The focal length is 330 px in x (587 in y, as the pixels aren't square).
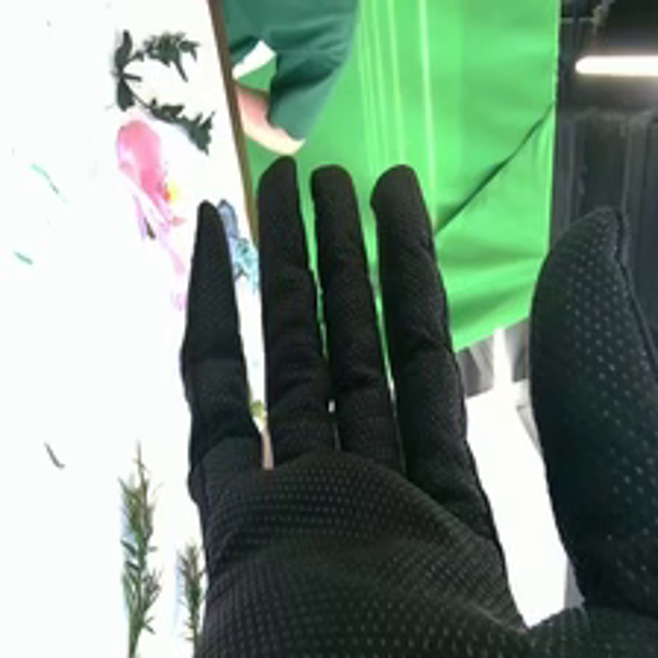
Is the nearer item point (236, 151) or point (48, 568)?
point (48, 568)

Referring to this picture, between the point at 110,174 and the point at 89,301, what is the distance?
52 millimetres

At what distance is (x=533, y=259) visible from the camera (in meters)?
1.731

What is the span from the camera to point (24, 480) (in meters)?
0.135

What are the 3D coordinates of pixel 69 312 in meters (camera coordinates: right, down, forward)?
(-0.131, -0.004, 0.163)

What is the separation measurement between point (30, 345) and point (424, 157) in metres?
1.610

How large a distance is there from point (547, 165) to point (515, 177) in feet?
0.542

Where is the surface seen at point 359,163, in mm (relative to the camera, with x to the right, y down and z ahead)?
(130, -434, 1566)

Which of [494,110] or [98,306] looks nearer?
[98,306]

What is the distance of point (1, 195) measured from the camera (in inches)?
5.48

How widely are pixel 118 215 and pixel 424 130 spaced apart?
153.9 centimetres

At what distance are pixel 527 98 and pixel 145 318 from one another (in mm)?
1794

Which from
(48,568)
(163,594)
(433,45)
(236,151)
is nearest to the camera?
(48,568)

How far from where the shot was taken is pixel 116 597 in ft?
0.561

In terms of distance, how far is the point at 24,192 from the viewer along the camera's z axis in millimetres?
149

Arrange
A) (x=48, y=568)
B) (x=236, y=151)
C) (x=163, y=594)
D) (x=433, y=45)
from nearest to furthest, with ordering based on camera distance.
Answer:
(x=48, y=568), (x=163, y=594), (x=236, y=151), (x=433, y=45)

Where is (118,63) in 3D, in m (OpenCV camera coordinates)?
(-0.145, -0.100, 0.223)

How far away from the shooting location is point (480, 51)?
148.9 cm

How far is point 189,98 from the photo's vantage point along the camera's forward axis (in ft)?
1.069

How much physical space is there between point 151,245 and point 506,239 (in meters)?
1.796

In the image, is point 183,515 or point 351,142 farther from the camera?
point 351,142

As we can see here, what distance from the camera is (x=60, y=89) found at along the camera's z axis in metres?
0.174

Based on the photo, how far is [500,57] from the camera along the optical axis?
149.9 centimetres
